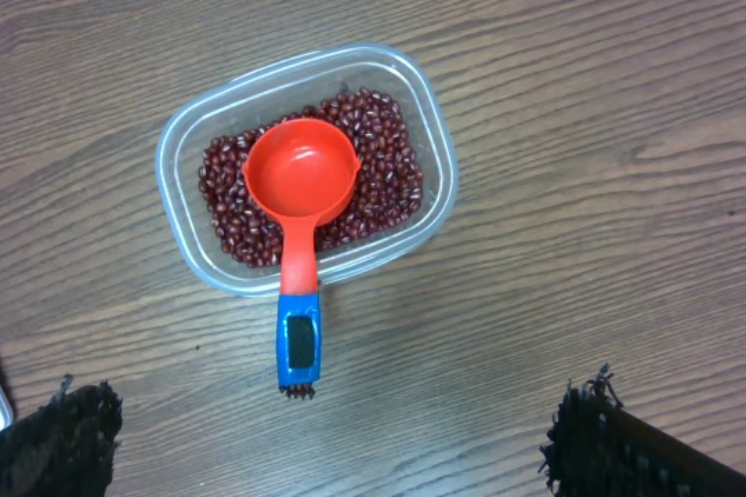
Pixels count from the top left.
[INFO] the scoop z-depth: 274 millimetres
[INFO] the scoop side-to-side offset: 26 millimetres left
